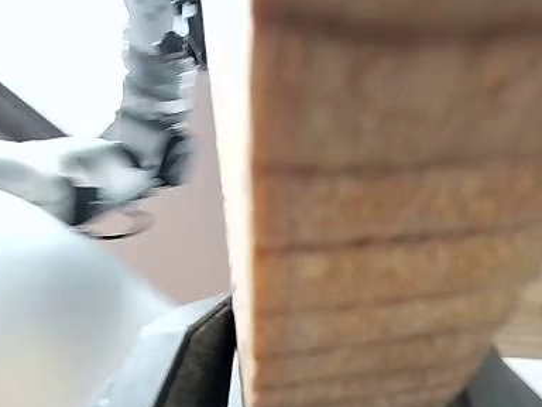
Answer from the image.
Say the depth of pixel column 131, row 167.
Around 16.3in.
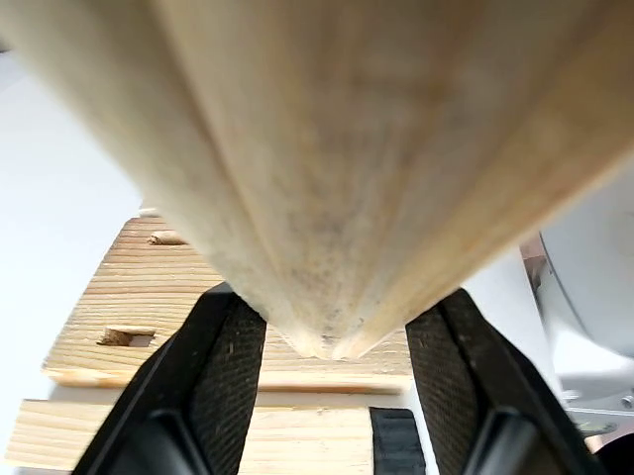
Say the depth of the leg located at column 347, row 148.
Around 1.4in.
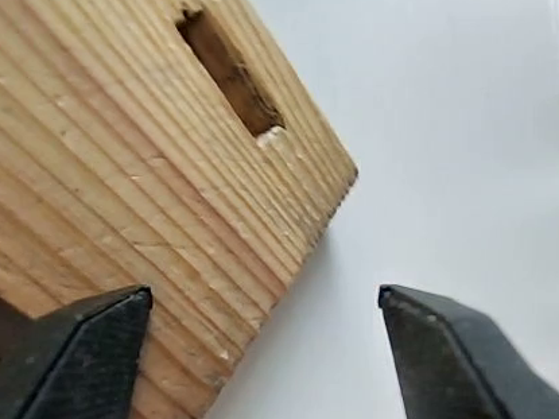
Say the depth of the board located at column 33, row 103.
Around 3.5in.
